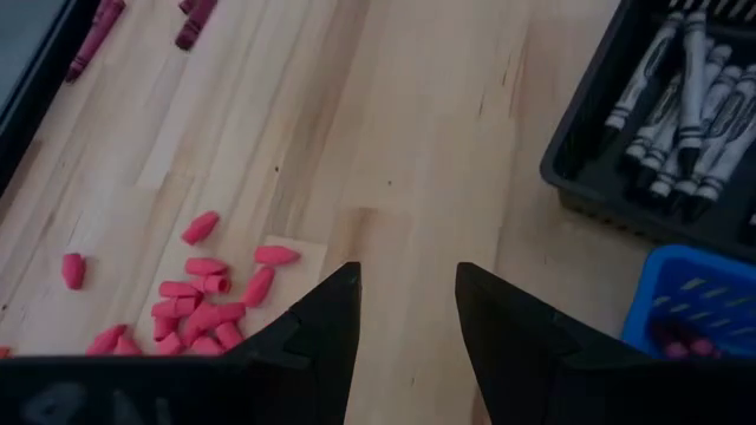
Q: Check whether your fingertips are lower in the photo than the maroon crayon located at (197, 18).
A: Yes.
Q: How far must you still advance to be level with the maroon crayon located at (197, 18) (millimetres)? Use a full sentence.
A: The gripper's remaining advance to be level with the maroon crayon located at (197, 18) is 261 mm.
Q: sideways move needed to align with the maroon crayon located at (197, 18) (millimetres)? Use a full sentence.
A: The sideways correction needed to align the end effector with the maroon crayon located at (197, 18) is 165 mm to the left.
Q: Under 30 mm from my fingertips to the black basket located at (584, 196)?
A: No.
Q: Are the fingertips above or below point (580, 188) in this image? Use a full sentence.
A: In the image, the fingertips are below point (580, 188).
